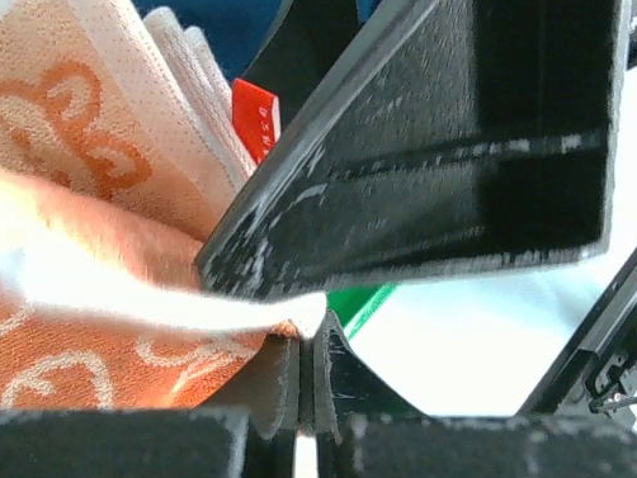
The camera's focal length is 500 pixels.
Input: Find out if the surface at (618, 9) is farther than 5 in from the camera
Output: no
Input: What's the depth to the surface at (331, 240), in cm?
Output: The surface at (331, 240) sits about 9.9 cm away.
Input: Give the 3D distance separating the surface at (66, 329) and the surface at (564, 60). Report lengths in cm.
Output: About 13.9 cm, straight-line.
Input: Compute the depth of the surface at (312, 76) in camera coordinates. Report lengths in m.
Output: It's roughly 0.182 m from the lens.
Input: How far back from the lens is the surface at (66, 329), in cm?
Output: Approximately 13.8 cm.
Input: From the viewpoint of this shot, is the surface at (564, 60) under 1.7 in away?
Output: no
